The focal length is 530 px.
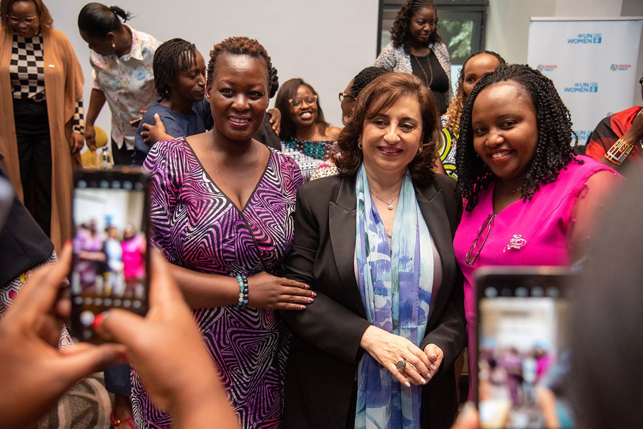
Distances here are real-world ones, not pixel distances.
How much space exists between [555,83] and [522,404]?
16.9 ft

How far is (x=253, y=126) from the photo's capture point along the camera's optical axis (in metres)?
1.95

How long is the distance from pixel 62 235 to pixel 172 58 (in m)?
1.75

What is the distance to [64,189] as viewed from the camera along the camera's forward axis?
384cm

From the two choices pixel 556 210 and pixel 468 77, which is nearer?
pixel 556 210

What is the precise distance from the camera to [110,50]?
150 inches

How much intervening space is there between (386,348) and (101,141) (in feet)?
13.7

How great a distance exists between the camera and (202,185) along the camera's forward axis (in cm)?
181

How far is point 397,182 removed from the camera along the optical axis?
78.8 inches

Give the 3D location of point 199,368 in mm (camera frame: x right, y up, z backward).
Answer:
(-159, -200, -684)

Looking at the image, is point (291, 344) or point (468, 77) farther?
point (468, 77)

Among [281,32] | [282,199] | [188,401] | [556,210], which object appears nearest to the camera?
[188,401]

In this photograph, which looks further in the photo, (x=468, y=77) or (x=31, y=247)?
(x=468, y=77)

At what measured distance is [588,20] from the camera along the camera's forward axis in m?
4.93

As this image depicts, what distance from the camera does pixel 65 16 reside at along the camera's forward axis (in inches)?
220

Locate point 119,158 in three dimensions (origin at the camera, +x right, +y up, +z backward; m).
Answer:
(-1.54, 0.43, -4.00)

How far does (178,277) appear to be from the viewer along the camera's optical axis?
5.73 ft

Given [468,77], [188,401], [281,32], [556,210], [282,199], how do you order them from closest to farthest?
[188,401], [556,210], [282,199], [468,77], [281,32]

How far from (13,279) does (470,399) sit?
1.53 m

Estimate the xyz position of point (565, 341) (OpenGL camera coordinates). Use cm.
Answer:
(26, -13, -55)

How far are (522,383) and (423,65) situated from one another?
374 cm

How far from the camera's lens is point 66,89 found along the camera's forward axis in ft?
12.8

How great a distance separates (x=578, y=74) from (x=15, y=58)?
483 centimetres
